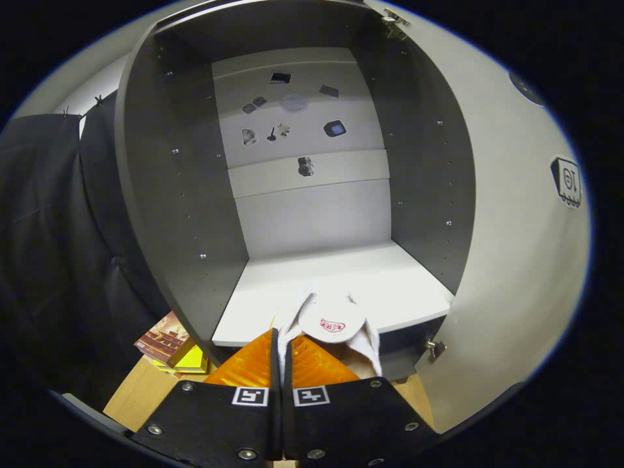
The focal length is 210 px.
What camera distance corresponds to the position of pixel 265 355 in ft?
0.320

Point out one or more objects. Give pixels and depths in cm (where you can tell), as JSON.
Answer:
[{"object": "hinge", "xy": [435, 350], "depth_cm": 24.4}, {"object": "wooden floor", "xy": [140, 390]}, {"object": "white slipper", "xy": [331, 318]}, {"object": "shoe cabinet", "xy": [185, 214], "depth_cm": 22.7}]

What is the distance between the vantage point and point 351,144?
40.8 centimetres

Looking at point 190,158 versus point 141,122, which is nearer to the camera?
point 141,122

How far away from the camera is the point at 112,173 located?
20.79 inches

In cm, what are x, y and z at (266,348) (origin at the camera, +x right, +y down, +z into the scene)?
(-2.4, 7.7, 10.6)

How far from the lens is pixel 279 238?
0.465 meters

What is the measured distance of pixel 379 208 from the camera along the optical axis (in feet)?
1.500

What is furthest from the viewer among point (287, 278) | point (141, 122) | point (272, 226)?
point (272, 226)

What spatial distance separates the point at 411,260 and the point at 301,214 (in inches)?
9.67

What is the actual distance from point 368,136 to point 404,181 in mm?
139

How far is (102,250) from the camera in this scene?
22.29 inches

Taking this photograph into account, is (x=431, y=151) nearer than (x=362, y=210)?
Yes

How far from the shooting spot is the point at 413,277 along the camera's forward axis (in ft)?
1.039

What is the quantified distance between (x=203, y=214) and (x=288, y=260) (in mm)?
216

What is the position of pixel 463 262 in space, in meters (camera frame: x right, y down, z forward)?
(0.201, 0.039, 0.225)

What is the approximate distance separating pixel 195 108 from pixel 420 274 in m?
0.489

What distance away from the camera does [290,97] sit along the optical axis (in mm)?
364
